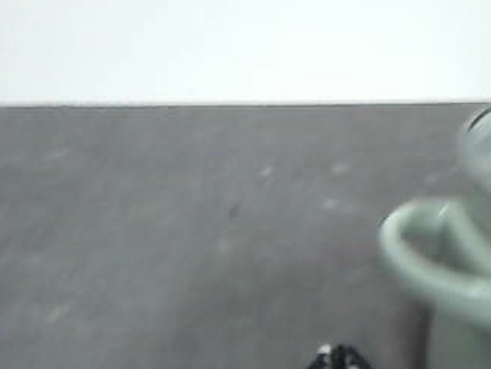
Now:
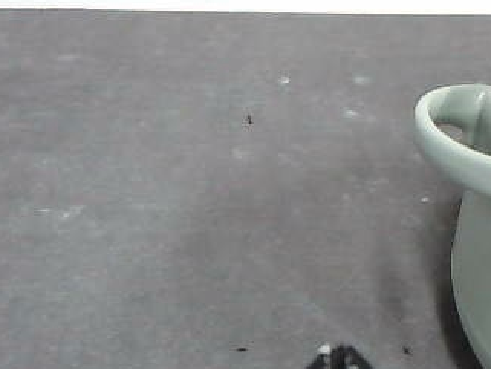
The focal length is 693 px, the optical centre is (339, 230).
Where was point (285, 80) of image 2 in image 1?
[267, 171]
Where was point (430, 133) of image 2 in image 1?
[396, 253]
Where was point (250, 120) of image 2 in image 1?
[233, 213]
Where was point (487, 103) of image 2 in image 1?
[447, 219]
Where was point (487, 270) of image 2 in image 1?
out of view
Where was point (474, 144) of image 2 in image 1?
[438, 255]
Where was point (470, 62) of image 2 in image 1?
[442, 150]
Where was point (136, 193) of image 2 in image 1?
[124, 290]
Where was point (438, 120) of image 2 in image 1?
[404, 236]
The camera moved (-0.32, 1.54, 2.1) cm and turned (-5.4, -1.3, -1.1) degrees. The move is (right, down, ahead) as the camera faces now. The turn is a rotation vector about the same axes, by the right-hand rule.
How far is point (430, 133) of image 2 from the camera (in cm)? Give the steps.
In image 1: (396, 253)
Lens distortion: small
Corrected for the turn = (396, 253) rotated by (5.4, 1.3, 1.1) degrees = (412, 189)
Shift in y = 189 - 133 = 56 px
Pixels from centre = 189 - 230 = -41 px
Depth = (focal length · move down - pixels from centre · move ahead) / shift = (693 · 1.54 - (-41) · 2.1) / 56 = (1067.22 - (-86.1)) / 56 = 1153.32 / 56 = 20.6 cm
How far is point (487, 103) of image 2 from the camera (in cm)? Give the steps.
In image 1: (447, 219)
Lens distortion: small
Corrected for the turn = (447, 219) rotated by (5.4, 1.3, 1.1) degrees = (465, 155)
Shift in y = 155 - 103 = 52 px
Pixels from centre = 155 - 230 = -75 px
Depth = (focal length · move down - pixels from centre · move ahead) / shift = (693 · 1.54 - (-75) · 2.1) / 52 = (1067.22 - (-157.5)) / 52 = 1224.72 / 52 = 23.6 cm
